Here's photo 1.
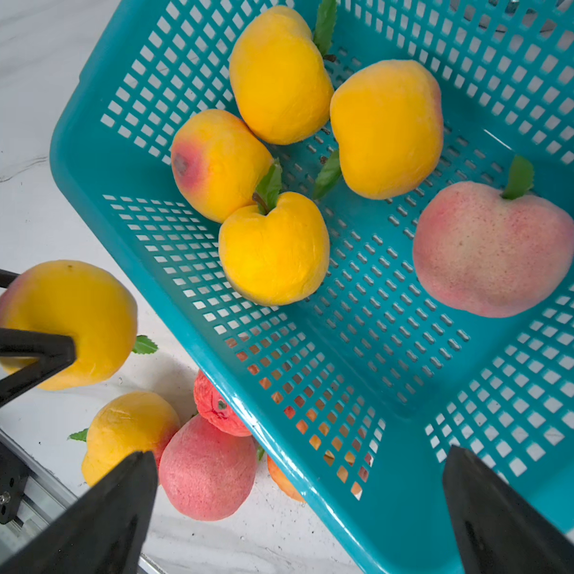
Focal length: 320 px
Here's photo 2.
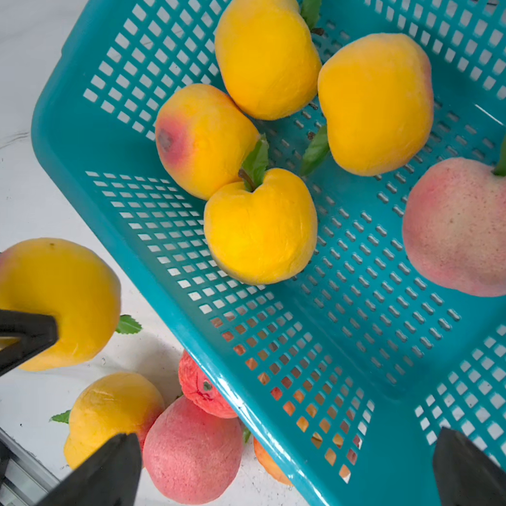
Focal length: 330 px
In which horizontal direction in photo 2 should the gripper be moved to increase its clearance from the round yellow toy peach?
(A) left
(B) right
(B) right

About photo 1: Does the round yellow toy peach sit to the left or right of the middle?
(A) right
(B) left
(B) left

